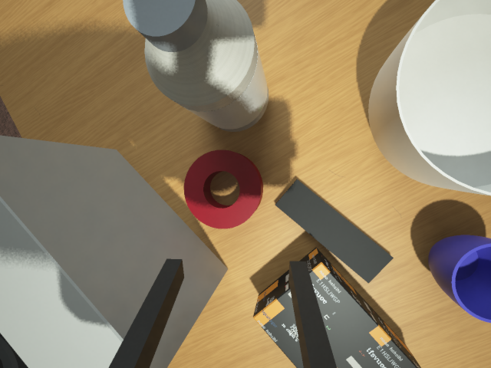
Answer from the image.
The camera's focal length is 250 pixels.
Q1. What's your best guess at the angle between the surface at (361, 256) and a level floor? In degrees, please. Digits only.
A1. 0

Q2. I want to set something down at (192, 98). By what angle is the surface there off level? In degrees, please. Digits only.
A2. 56

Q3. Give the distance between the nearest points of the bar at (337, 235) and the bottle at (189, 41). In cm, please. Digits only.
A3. 6.1

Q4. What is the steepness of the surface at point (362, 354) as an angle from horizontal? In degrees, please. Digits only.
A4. 0

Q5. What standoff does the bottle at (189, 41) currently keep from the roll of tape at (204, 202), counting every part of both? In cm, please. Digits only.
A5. 1.8

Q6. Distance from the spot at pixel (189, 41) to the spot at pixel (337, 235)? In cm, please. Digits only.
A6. 17.9

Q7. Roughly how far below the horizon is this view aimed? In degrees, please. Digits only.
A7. 80

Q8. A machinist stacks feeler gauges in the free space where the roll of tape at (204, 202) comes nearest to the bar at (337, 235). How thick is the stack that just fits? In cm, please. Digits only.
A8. 1.3

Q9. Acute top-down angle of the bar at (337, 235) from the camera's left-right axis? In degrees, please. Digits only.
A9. 39

